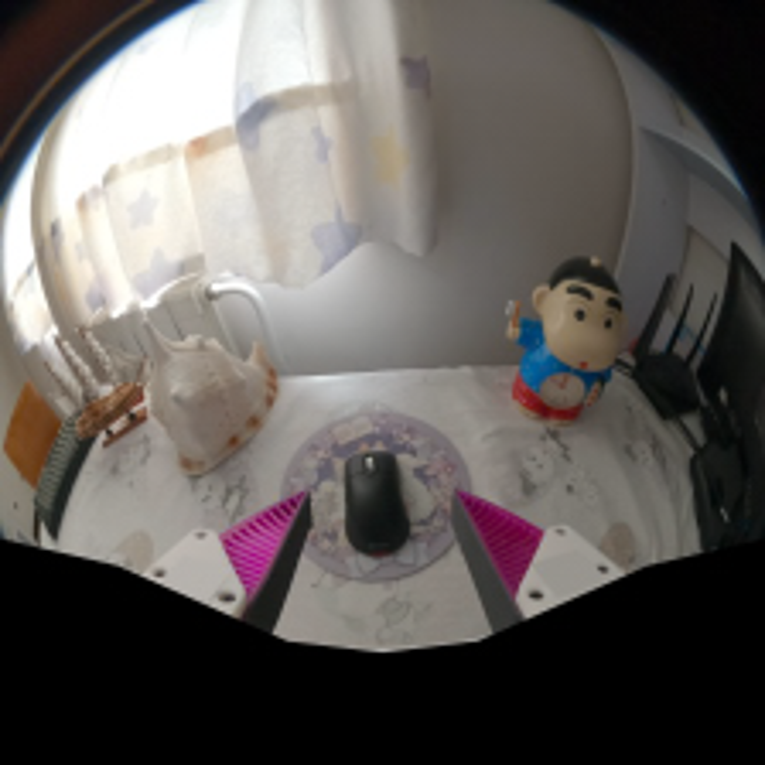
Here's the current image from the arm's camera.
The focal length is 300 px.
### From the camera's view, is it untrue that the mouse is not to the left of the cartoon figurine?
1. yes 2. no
1. yes

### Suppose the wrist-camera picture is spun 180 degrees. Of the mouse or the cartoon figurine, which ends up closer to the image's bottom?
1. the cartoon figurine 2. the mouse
1. the cartoon figurine

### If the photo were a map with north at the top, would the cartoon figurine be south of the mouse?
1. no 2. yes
1. no

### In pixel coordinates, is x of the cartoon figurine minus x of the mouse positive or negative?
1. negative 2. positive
2. positive

